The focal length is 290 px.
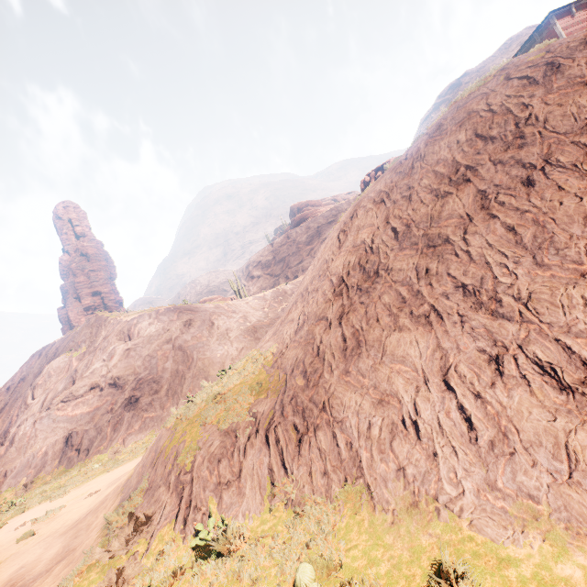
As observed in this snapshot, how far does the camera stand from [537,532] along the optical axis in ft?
11.4

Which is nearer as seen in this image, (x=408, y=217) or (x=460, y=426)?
(x=460, y=426)

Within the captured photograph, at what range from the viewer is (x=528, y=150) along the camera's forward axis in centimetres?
652

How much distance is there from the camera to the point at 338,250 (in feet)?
37.2

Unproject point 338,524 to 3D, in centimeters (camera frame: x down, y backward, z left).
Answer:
(396, -504, -78)

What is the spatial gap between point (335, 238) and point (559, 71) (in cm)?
790

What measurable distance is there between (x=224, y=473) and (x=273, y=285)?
152 ft

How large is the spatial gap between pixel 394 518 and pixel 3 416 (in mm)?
44288

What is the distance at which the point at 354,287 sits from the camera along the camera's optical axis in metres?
8.87

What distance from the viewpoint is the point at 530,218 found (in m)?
5.84

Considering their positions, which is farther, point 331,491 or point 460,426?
point 331,491

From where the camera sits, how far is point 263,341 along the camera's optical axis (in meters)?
13.5

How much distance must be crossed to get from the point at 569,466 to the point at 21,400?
3781 centimetres

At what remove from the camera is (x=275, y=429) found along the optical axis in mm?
7070

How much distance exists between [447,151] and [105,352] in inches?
1090

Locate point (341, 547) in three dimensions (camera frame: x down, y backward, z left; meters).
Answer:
(3.94, -4.56, -0.75)

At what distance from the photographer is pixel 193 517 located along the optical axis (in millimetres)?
6500

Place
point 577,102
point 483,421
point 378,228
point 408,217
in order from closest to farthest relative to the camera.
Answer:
1. point 483,421
2. point 577,102
3. point 408,217
4. point 378,228

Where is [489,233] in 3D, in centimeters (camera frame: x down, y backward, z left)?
(-130, -637, -425)

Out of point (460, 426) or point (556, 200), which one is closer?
point (460, 426)

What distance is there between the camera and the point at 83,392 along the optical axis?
23.0 metres

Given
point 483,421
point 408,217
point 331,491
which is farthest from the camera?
point 408,217

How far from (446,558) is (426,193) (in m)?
8.23
